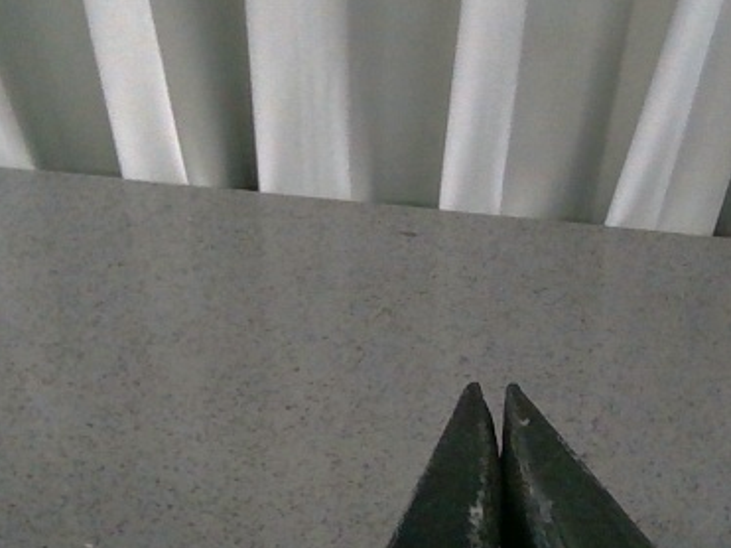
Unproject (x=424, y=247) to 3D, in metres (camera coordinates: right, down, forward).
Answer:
(0.045, -0.020, 0.597)

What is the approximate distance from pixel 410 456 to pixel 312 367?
9.1cm

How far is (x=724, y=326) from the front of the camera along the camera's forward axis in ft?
1.695

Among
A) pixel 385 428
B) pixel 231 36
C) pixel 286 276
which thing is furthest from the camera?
pixel 231 36

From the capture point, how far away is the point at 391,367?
487mm

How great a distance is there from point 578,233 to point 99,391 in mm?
367

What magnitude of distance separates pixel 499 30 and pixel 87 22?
0.317 meters

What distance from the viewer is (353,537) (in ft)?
1.273

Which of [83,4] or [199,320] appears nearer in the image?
[199,320]

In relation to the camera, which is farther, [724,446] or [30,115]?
[30,115]

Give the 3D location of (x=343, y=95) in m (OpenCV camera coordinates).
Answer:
(-0.016, -0.134, 0.587)

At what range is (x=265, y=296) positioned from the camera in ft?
1.796

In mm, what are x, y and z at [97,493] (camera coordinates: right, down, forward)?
(-136, 112, 412)

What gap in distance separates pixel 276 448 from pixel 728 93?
38.1cm

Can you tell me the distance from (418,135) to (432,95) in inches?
1.50

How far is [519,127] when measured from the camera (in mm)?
583

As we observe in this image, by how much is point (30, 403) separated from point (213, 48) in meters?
0.294

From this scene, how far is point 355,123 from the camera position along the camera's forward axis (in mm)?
608

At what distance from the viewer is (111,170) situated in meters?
0.705

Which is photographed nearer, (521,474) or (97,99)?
(521,474)

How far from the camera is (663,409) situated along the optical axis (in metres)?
0.456

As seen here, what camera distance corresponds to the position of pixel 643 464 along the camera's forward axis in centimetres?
42.2

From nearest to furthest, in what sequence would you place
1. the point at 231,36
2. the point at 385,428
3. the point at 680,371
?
the point at 385,428
the point at 680,371
the point at 231,36
